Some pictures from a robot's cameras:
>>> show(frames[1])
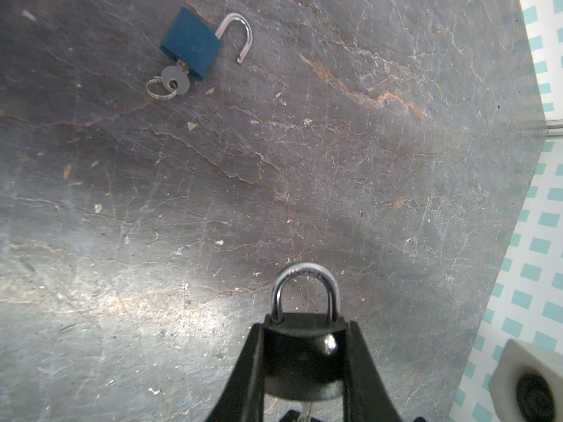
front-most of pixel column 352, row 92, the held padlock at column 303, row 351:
the held padlock at column 303, row 351
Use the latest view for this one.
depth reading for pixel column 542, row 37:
39 centimeters
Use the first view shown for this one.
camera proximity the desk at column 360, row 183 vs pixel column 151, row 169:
pixel column 151, row 169
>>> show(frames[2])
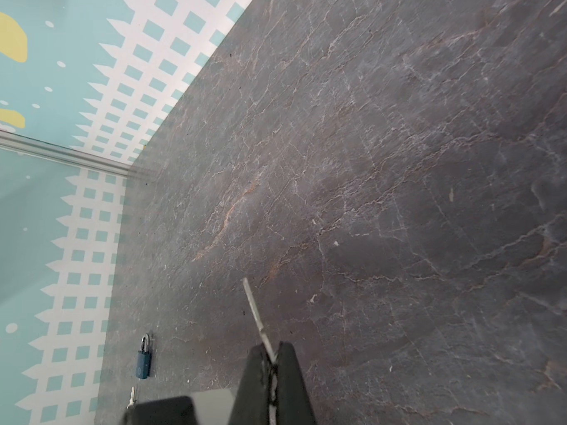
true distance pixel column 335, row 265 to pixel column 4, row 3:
65 centimeters
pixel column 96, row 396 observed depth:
74 centimeters
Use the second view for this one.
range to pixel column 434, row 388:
16 centimeters
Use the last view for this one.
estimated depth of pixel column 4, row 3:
43 centimeters
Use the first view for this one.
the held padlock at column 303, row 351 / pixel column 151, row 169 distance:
13 centimeters
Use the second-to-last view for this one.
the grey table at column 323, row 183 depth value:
21 centimeters
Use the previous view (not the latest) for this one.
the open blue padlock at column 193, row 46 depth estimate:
14 centimeters
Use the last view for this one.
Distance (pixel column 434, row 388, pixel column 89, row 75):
74 centimeters
